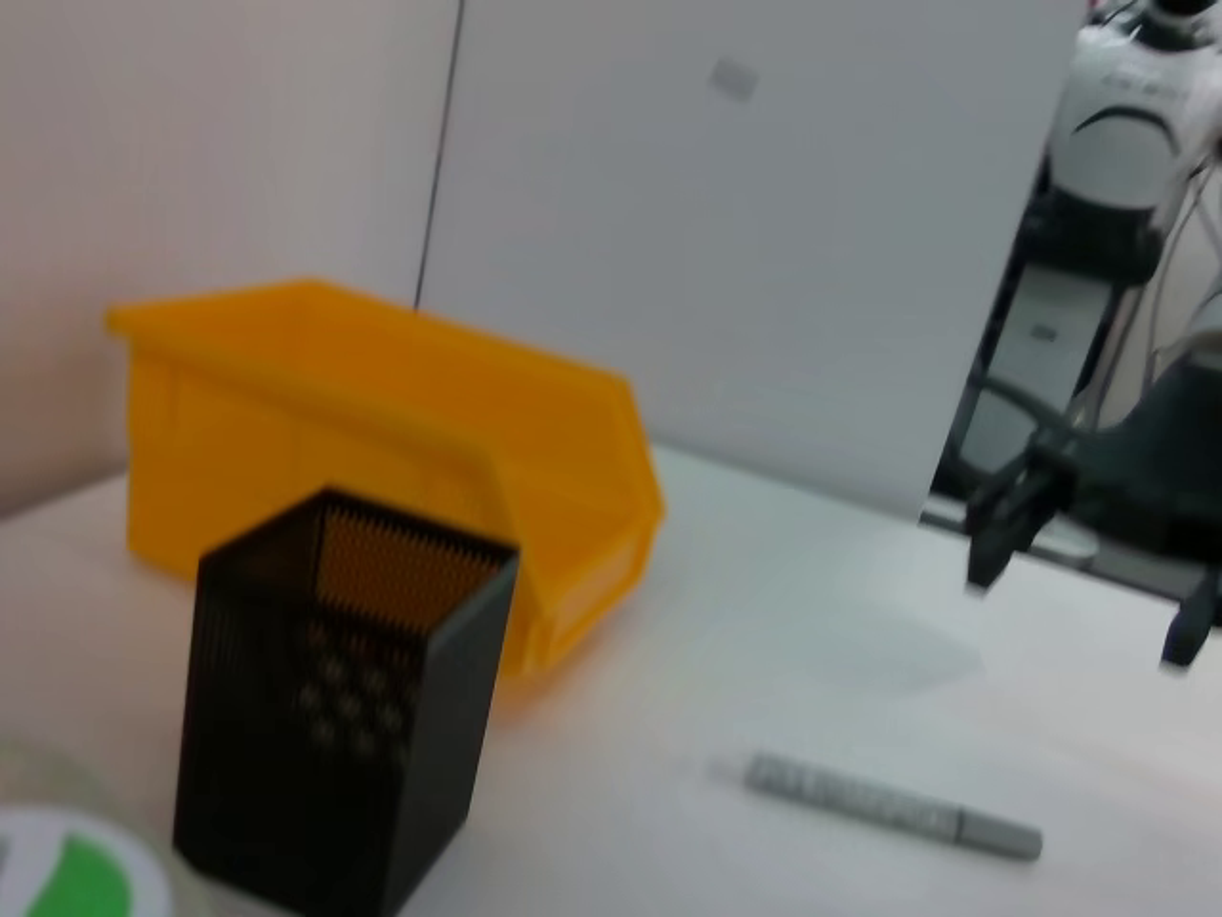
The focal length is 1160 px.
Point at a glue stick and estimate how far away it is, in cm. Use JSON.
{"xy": [886, 803], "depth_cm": 45.6}
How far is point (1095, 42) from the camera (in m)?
2.13
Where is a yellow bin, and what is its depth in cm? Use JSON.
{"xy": [380, 438], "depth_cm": 44.4}
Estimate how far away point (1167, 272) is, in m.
2.41
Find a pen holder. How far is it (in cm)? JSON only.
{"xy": [346, 705], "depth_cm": 32.4}
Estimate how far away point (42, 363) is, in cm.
56.0
